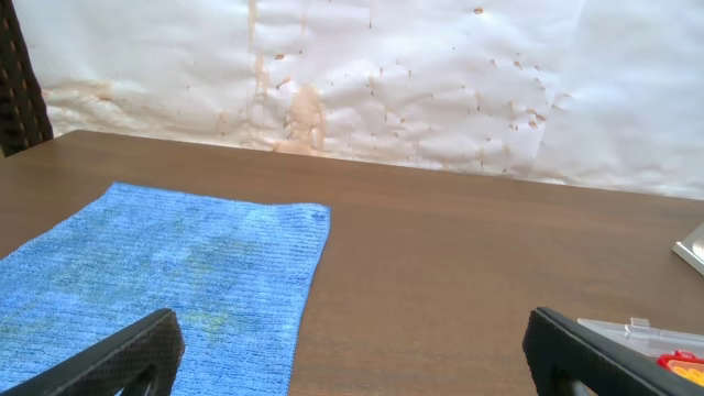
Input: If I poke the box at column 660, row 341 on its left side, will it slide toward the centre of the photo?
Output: no
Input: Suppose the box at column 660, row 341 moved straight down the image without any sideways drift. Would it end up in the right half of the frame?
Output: yes
